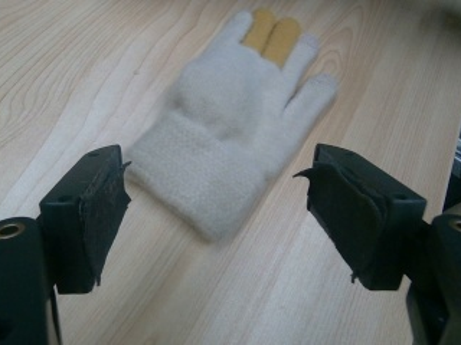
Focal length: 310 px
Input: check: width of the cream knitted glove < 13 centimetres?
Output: yes
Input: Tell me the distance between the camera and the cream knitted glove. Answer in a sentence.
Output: The camera is 19.4 centimetres from the cream knitted glove.
